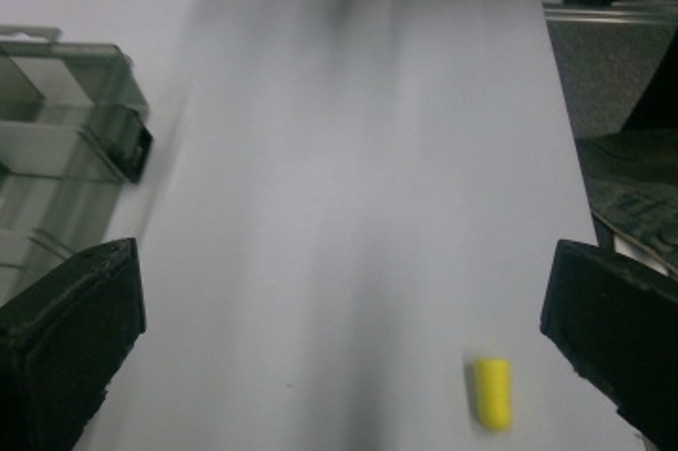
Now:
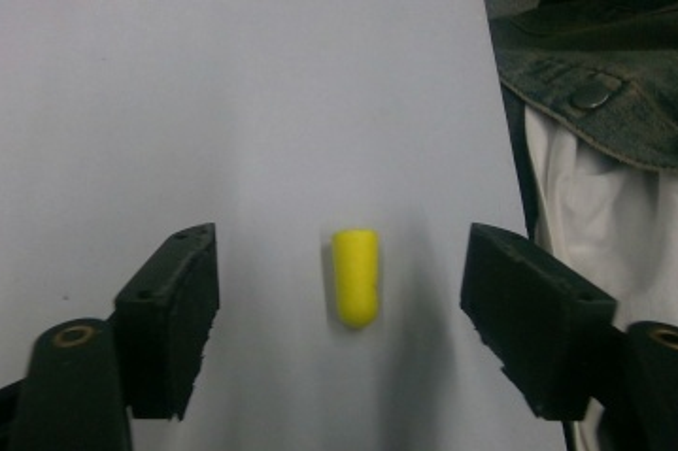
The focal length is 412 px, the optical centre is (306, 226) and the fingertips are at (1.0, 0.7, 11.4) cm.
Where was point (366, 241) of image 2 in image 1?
[501, 367]
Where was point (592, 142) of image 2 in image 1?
out of view
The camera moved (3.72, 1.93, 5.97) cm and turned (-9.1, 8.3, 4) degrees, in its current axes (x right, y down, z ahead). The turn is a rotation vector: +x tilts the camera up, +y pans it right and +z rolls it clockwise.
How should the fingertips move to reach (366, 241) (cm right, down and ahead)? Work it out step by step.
Same point in image 1: (501, 367)
Lens distortion: small
Corrected for the turn = (501, 367) rotated by (9.1, -8.3, -4) degrees = (433, 281)
Shift in x = 433 - 366 = 67 px
Pixels from centre = 433 - 306 = 127 px
Depth = (focal length × move right - pixels from centre × move ahead) / shift = (412 × 3.72 - 127 × 5.97) / 67 = (1532.64 - 758.19) / 67 = 774.45 / 67 = 11.6 cm
Right of the camera = (x - centre x) × depth / focal length = (366 - 306) × 11.6 / 412 = 1.7 cm
Down from the camera = (y - centre y) × depth / focal length = (241 - 226) × 11.6 / 412 = 0.4 cm
Offset = (right, down, depth) - fingertips = (1.7, 0.4, 11.6) - (1.0, 0.7, 11.4) = (0.7, -0.3, 0.2) cm
If I closed now, would that point be between the fingertips? yes
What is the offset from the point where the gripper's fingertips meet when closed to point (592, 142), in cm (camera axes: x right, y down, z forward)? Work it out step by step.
Same point in image 1: out of view, so can't triangulate
Depth by eye ≈ 23.0 cm
Right of the camera ≈ 16.2 cm
Down from the camera ≈ -4.8 cm
Offset = (right, down, depth) - fingertips = (16.2, -4.8, 23.0) - (1.0, 0.7, 11.4) = (15.2, -5.5, 11.6) cm
If I closed now, would that point be between the fingertips? no
